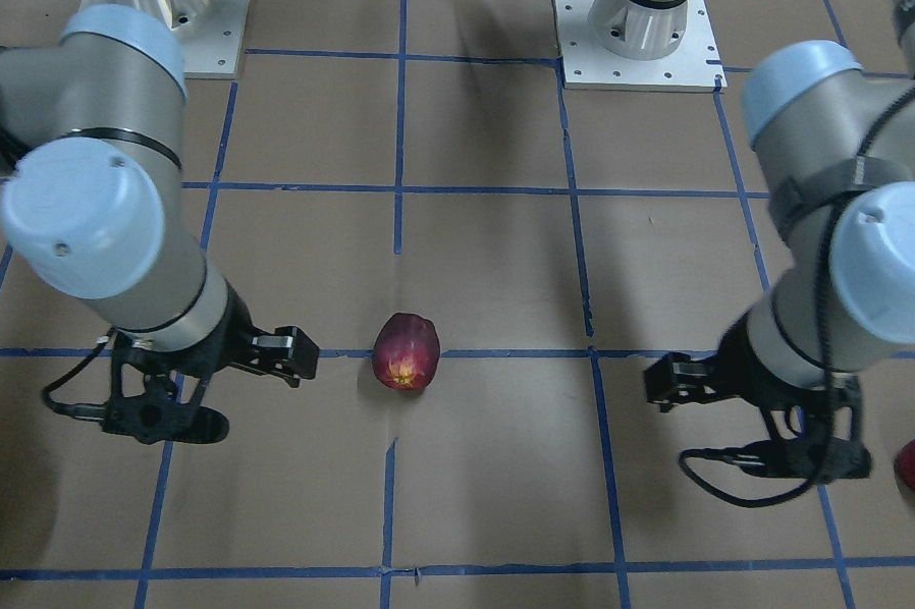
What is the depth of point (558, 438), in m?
0.81
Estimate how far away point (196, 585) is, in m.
0.72
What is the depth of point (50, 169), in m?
0.38
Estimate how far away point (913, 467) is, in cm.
78.3
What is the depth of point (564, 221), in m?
0.96
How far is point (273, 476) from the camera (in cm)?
77.6
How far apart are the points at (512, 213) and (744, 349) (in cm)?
49.0
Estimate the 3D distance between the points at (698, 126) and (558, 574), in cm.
65.5
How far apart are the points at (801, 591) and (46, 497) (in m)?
0.80
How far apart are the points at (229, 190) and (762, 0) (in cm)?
92.2
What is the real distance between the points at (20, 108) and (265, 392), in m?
0.47
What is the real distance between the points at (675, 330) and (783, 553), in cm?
26.8
